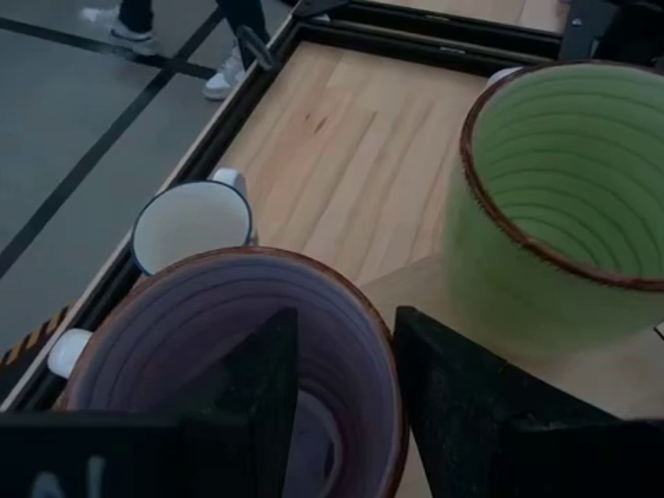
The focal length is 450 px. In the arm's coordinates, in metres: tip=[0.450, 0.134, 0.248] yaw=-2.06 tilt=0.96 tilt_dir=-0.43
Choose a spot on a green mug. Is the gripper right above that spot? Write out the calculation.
Green mug: at (601, 219)
Going straight down, the gripper lands at: (360, 482)
Error right in the image ~ 0.101 m
Error up in the image ~ 0.066 m
Image right, in the arm's axes = (cos(yaw), sin(yaw)) = (cos(-2.06), sin(-2.06)) = (-0.470, -0.883)
Image up, in the arm's axes = (-sin(yaw), cos(yaw)) = (0.883, -0.470)
Move = error right * image right + error up * image up = 0.101 * (-0.470, -0.883) + 0.066 * (0.883, -0.470) = (0.011, -0.120) m
New position = tip + move = (0.450, 0.134) + (0.011, -0.120) = (0.461, 0.014) m
Distance to move = sqrt(0.011**2 + (-0.120)**2) = 0.121 m
Lined up (within 0.02 m)? 0.121 >= 0.02, so no
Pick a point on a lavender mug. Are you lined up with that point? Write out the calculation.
Lavender mug: at (191, 311)
Going straight down, the gripper lands at: (360, 482)
Error right in the image ~ -0.049 m
Error up in the image ~ 0.016 m
Image right, in the arm's axes = (cos(yaw), sin(yaw)) = (cos(-2.06), sin(-2.06)) = (-0.470, -0.883)
Image up, in the arm's axes = (-sin(yaw), cos(yaw)) = (0.883, -0.470)
Move = error right * image right + error up * image up = -0.049 * (-0.470, -0.883) + 0.016 * (0.883, -0.470) = (0.037, 0.036) m
New position = tip + move = (0.450, 0.134) + (0.037, 0.036) = (0.487, 0.170) m
Distance to move = sqrt(0.037**2 + 0.036**2) = 0.052 m
Lined up (within 0.02 m)? 0.052 >= 0.02, so no
